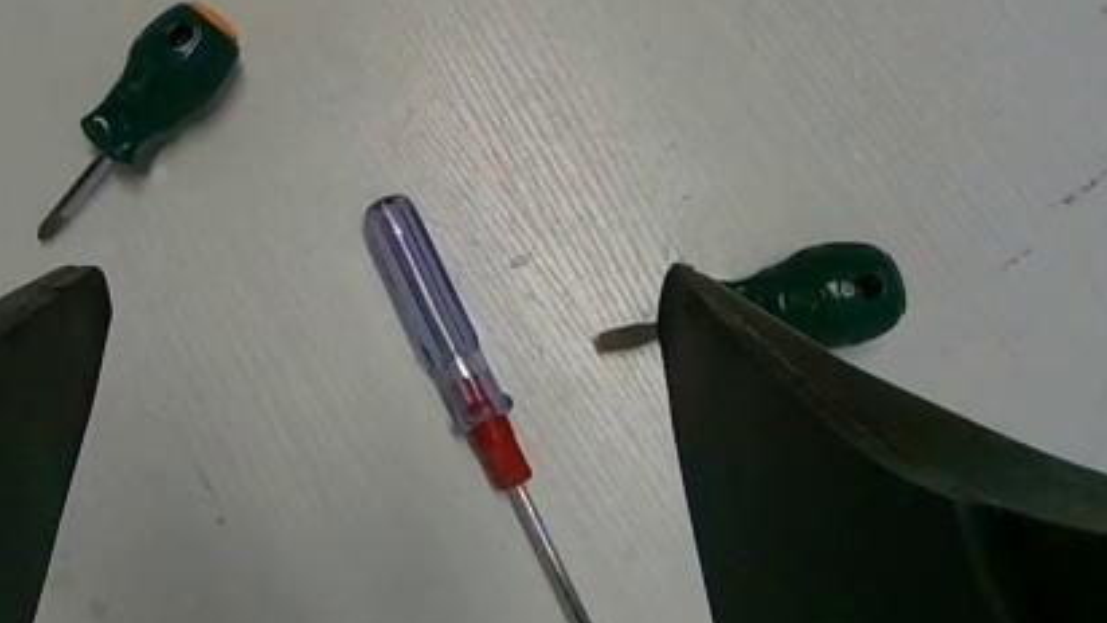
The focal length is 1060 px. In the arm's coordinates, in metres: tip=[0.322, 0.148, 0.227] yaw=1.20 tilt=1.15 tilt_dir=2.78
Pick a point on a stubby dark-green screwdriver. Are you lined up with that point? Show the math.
Stubby dark-green screwdriver: at (184, 63)
Where the gripper would land if lowered vertically: (416, 395)
Error right in the picture ~ -0.079 m
Error up in the picture ~ 0.107 m
Picture right, in the arm's axes = (cos(yaw), sin(yaw)) = (cos(1.20), sin(1.20)) = (0.362, 0.932)
Picture up, in the arm's axes = (-sin(yaw), cos(yaw)) = (-0.932, 0.362)
Move = error right * picture right + error up * picture up = -0.079 * (0.362, 0.932) + 0.107 * (-0.932, 0.362) = (-0.128, -0.035) m
Goal = tip + move = (0.322, 0.148) + (-0.128, -0.035) = (0.194, 0.113) m
Distance to move = sqrt((-0.128)**2 + (-0.035)**2) = 0.133 m
Lined up (within 0.02 m)? 0.133 >= 0.02, so no
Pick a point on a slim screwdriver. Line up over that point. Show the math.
Slim screwdriver: at (409, 264)
Where the gripper would land if lowered vertically: (416, 395)
Error right in the picture ~ -0.002 m
Error up in the picture ~ 0.042 m
Picture right, in the arm's axes = (cos(yaw), sin(yaw)) = (cos(1.20), sin(1.20)) = (0.362, 0.932)
Picture up, in the arm's axes = (-sin(yaw), cos(yaw)) = (-0.932, 0.362)
Move = error right * picture right + error up * picture up = -0.002 * (0.362, 0.932) + 0.042 * (-0.932, 0.362) = (-0.040, 0.013) m
Goal = tip + move = (0.322, 0.148) + (-0.040, 0.013) = (0.282, 0.161) m
Distance to move = sqrt((-0.040)**2 + 0.013**2) = 0.042 m
Lined up already (within 0.02 m)? 0.042 >= 0.02, so no
